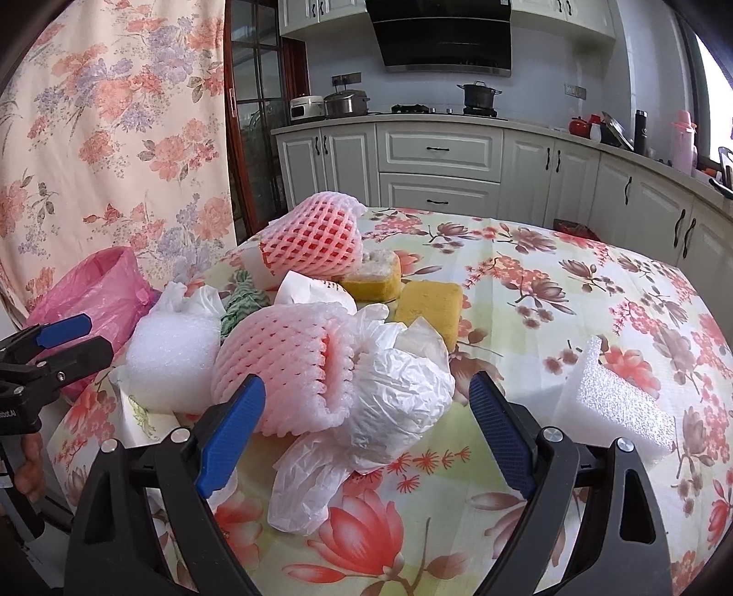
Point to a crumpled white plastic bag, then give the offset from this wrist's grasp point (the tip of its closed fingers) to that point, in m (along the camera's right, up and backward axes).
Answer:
[394, 408], offset (0.011, -0.012, 0.006)

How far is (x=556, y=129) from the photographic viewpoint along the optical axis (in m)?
1.36

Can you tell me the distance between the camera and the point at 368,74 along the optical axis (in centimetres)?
164.9

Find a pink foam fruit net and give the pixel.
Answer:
[284, 372]

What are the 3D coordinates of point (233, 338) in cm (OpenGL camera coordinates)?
(-7.6, -2.0, -14.6)

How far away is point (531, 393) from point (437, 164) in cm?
156.1

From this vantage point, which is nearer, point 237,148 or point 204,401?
point 204,401

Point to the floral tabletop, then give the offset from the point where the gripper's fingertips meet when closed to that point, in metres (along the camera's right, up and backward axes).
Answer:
(573,284), offset (0.241, 0.058, -0.140)

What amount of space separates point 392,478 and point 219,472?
10.7cm

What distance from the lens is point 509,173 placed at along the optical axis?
130.6cm

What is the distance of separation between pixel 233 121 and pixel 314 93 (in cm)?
83.6

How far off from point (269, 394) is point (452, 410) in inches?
4.64

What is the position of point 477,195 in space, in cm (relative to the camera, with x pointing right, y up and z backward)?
(62.8, 62.1, -145.7)

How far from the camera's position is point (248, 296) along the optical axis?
24.2 centimetres

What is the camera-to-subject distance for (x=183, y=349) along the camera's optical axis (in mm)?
157

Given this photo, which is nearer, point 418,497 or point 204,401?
point 418,497

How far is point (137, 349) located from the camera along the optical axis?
0.458 feet

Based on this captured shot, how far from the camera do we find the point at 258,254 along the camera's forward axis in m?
0.28

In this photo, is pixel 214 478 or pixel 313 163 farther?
pixel 313 163

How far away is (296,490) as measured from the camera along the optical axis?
115mm
